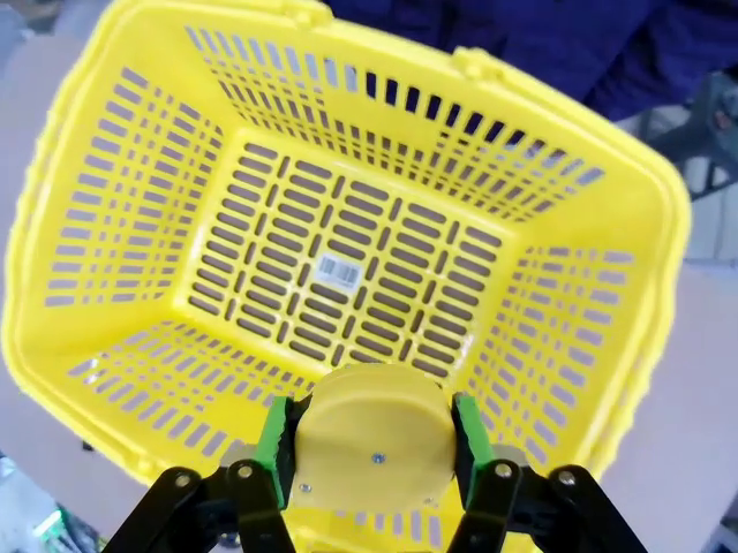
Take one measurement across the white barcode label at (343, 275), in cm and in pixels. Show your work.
Actual size: about 3.9 cm
Edges: (317, 266), (359, 282)
Size in pixels = sqrt((359 - 317)^2 + (282 - 266)^2) = 45 px
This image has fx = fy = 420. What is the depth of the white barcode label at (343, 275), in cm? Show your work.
Depth = focal length * actual size / size in pixels = 420 * 3.9 / 45 = 36.4 cm
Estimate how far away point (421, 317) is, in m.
0.365
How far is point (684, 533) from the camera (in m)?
0.371
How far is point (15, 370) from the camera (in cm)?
19.2
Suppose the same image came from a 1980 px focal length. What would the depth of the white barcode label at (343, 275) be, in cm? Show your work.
Depth = focal length * actual size / size in pixels = 1980 * 3.9 / 45 = 171.6 cm
